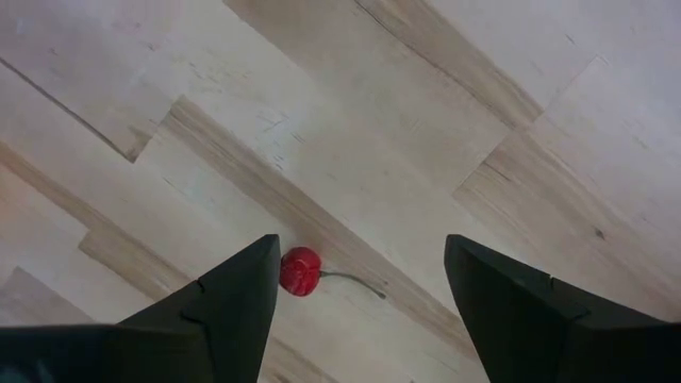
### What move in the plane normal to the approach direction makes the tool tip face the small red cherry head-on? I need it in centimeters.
Left 2.8 cm and down 3.4 cm

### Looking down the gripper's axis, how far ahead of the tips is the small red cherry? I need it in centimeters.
4.0 cm

